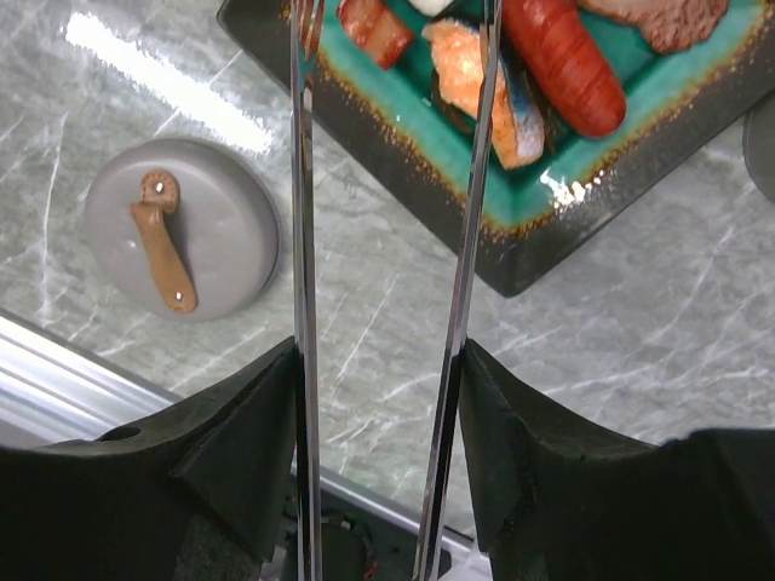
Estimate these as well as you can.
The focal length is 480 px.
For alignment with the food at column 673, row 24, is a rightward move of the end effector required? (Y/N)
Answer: Y.
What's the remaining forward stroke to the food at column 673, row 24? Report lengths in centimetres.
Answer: 14.8 centimetres.
